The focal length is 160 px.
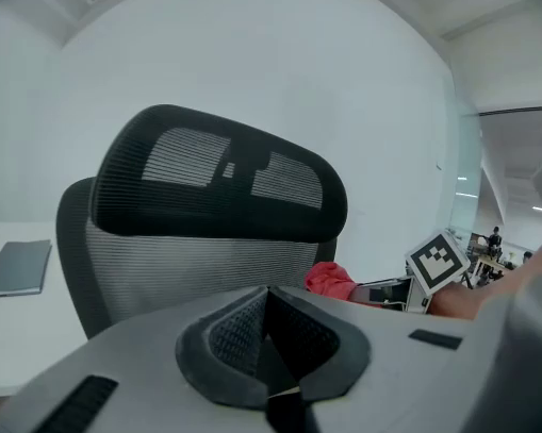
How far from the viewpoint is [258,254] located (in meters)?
0.28

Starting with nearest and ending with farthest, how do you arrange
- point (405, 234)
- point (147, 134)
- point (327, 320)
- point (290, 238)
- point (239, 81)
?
point (327, 320), point (147, 134), point (290, 238), point (239, 81), point (405, 234)

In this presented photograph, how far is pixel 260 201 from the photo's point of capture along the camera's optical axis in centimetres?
24.1

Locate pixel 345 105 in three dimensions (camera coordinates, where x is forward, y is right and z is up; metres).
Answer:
(0.533, 0.304, 0.443)

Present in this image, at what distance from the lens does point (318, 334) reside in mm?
65

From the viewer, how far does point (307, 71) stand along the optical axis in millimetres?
470

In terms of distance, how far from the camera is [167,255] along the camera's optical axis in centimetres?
20.4

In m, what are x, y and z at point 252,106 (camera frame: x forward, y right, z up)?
(0.456, -0.058, 0.358)

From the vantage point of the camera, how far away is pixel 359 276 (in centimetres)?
75.7

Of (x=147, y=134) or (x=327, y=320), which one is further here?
(x=147, y=134)

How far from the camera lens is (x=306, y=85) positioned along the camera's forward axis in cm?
48.3

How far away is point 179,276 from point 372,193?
0.76 metres

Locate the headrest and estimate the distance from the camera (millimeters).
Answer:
(217,187), 204 millimeters

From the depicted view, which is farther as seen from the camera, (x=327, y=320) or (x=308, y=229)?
(x=308, y=229)

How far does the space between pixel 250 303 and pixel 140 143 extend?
17.0 centimetres

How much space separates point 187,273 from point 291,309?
0.20 m

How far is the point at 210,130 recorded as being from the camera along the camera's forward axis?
18.5 cm

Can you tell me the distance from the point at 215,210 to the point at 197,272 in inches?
4.14
